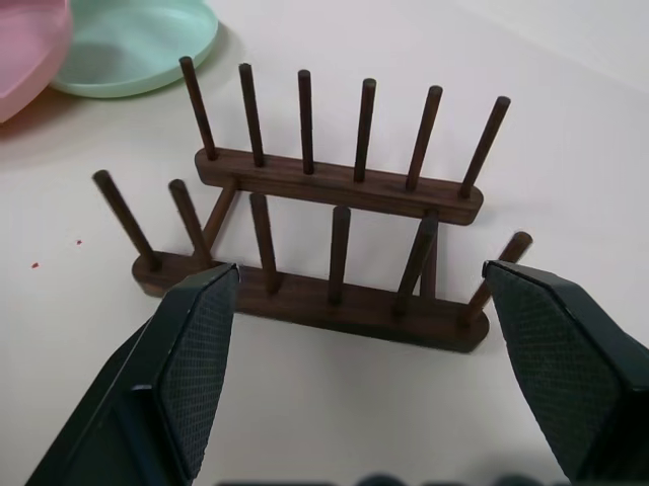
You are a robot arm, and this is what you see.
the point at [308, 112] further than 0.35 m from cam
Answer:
No.
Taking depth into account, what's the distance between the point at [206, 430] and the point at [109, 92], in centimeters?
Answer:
Roughly 33.8 cm.
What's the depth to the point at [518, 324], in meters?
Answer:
Roughly 0.090 m.
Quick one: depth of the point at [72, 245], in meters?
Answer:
Roughly 0.257 m.
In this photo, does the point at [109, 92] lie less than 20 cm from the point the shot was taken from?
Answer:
No.
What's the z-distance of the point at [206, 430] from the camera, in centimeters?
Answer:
Roughly 7.7 cm.
